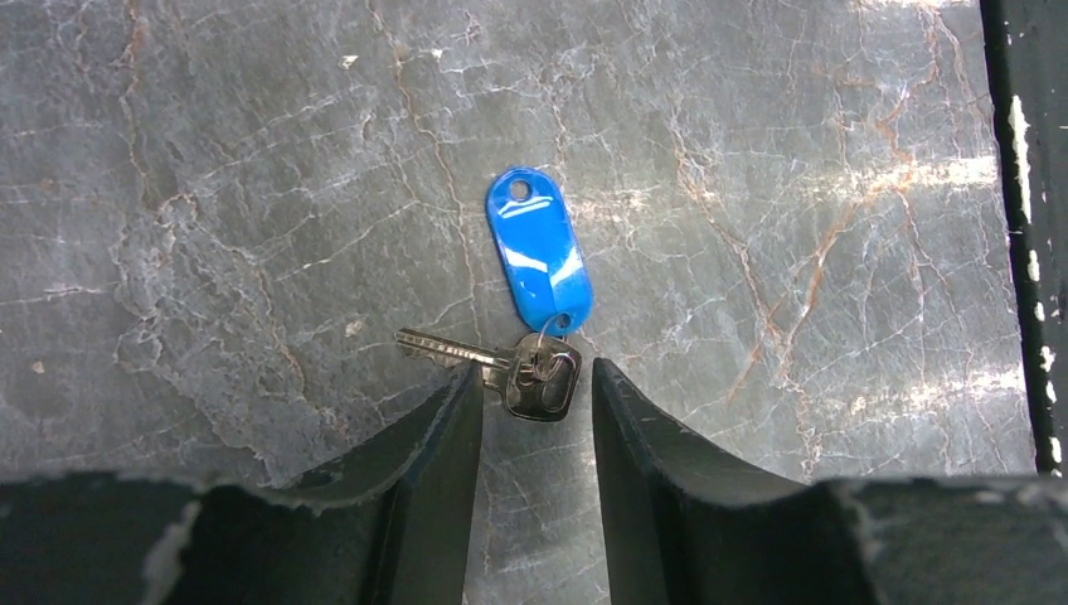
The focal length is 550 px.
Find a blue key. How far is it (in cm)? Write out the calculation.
Position in the image: (524, 201)
Opposite edges: (512, 168), (566, 333)
Size in pixels = √((566 − 512)² + (333 − 168)²) = 174 px
True size ≈ 4.9 cm
Depth = focal length × true size ÷ size in pixels = 550 × 4.9 ÷ 174 = 15.5 cm
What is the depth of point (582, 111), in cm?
16.2
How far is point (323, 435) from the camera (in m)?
0.14
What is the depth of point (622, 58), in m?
0.17
